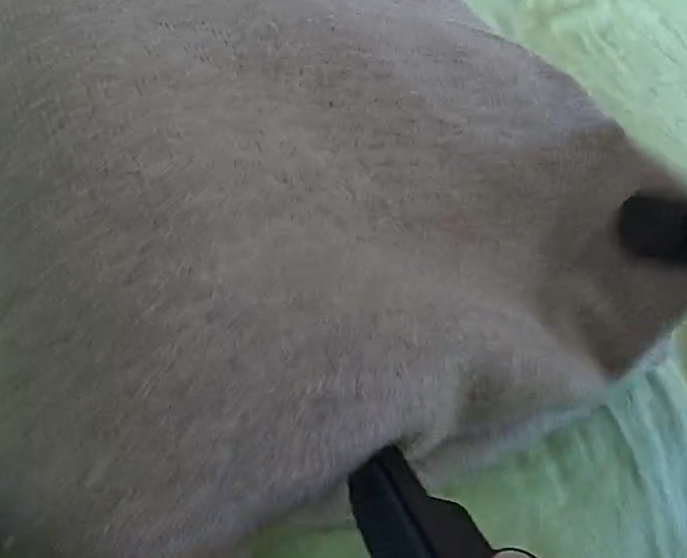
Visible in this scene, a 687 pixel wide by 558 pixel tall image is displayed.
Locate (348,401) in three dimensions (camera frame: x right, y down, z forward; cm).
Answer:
(0.1, 2.1, 10.6)

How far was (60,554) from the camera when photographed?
3.39 inches

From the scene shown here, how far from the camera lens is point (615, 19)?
0.604m

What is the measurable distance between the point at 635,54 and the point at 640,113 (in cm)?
14.0

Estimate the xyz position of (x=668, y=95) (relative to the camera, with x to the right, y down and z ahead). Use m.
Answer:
(0.314, -0.163, 0.517)

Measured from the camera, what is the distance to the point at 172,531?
89 millimetres

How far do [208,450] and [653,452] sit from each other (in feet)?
0.675

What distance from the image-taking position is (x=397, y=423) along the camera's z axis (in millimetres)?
111

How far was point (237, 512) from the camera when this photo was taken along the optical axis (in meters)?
0.094

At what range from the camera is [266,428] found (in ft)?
0.325

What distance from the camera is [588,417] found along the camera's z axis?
22.3 centimetres

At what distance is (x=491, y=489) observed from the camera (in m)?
0.188

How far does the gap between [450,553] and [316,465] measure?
0.094 ft

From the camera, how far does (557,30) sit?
0.530 m

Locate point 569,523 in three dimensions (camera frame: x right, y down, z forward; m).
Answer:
(0.079, 0.078, 0.190)
